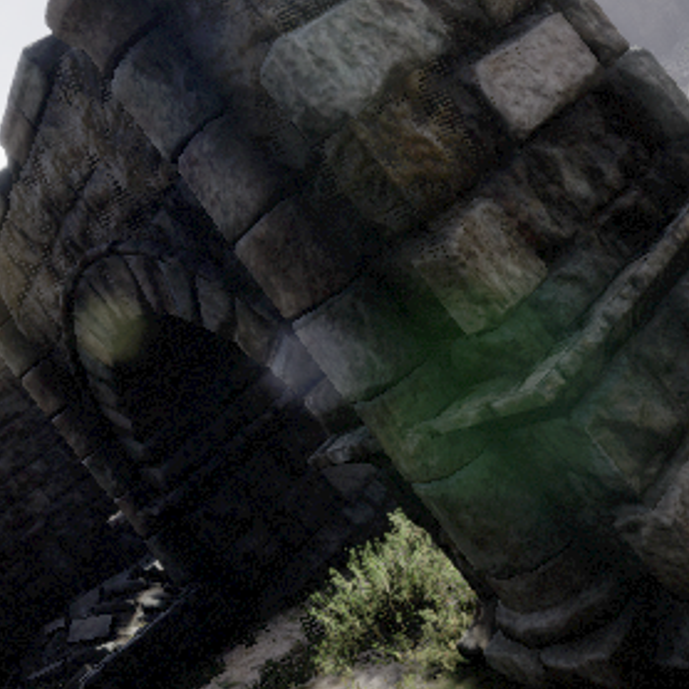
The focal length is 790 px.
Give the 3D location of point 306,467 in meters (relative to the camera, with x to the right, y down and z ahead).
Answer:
(-0.55, 1.53, 10.00)

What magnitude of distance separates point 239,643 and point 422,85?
6379mm

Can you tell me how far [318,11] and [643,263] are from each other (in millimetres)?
2284

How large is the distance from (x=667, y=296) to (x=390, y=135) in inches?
80.8

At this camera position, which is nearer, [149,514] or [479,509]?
[479,509]

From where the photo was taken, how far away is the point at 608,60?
5.63m

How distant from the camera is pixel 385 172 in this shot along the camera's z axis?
4.23 metres

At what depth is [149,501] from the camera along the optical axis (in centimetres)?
937

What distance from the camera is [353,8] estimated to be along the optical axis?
173 inches

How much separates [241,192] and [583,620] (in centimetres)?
320

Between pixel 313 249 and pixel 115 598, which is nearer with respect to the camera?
pixel 313 249

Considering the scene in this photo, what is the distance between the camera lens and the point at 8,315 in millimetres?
9105

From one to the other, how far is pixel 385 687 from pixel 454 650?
61cm

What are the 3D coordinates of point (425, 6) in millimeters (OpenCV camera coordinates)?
(418, -1947, 4726)

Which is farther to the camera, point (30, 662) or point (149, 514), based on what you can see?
point (30, 662)

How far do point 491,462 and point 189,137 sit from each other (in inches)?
104

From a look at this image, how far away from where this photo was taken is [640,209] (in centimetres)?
533

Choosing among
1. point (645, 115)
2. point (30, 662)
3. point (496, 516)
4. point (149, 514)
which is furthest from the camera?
point (30, 662)

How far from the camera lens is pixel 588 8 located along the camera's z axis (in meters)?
5.69

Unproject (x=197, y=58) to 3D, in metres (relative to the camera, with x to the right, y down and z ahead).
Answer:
(-0.89, -1.69, 4.59)

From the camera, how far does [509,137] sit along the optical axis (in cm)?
487

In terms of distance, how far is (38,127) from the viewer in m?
6.20

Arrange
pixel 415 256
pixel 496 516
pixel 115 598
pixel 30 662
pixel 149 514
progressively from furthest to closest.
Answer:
pixel 115 598 > pixel 30 662 > pixel 149 514 > pixel 496 516 > pixel 415 256
